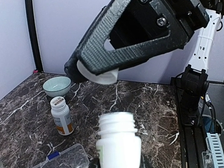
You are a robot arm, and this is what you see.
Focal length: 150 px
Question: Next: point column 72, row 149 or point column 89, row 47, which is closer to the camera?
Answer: Point column 89, row 47.

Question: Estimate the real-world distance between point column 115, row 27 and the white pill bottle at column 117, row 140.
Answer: ~94mm.

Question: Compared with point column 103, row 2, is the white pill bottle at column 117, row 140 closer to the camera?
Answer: Yes.

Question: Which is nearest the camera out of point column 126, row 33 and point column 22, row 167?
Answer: Point column 126, row 33.

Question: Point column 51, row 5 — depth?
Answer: ~655mm.

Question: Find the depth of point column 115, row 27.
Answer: ~128mm.

